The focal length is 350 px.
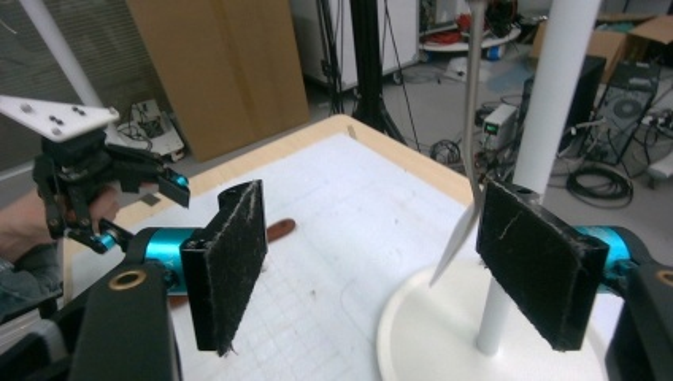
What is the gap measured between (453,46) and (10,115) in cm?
270.9

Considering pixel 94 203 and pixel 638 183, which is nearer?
pixel 94 203

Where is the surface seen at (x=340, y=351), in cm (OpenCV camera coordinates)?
(0.4, 16.4, 34.9)

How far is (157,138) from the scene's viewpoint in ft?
6.75

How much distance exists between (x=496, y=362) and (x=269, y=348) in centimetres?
22.2

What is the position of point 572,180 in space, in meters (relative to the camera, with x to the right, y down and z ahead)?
(0.979, -0.039, 1.425)

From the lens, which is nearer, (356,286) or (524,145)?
(524,145)

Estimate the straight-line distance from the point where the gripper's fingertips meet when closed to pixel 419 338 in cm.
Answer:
27.4

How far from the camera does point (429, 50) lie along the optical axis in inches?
103.02

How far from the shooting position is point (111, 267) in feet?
1.61

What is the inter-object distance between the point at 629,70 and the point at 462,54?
141.0 cm

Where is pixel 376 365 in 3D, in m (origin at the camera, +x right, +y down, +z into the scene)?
(0.039, 0.171, 0.333)

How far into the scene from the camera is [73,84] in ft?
5.92

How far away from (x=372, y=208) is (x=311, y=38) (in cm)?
198.7

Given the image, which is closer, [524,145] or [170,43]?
[524,145]

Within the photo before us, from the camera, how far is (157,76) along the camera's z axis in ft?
7.49

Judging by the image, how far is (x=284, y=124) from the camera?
6.999 feet

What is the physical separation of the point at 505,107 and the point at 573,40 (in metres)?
1.72

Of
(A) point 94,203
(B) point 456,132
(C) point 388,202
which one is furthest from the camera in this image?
(B) point 456,132

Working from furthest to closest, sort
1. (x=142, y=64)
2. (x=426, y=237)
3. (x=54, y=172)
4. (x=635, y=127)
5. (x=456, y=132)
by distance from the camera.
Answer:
(x=142, y=64) > (x=456, y=132) > (x=635, y=127) > (x=426, y=237) > (x=54, y=172)

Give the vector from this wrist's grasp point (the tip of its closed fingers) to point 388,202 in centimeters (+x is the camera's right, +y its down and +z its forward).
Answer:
(6.8, 1.3, 40.7)

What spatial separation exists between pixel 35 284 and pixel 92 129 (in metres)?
0.19

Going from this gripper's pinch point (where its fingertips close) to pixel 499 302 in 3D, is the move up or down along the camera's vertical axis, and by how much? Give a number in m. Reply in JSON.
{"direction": "down", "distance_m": 0.083}

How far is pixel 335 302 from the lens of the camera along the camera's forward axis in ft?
1.30

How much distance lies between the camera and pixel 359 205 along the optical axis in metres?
0.52

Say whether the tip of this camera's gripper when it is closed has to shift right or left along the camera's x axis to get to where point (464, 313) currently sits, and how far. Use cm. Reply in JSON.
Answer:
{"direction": "right", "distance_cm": 12.1}

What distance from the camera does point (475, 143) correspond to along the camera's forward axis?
175.2cm
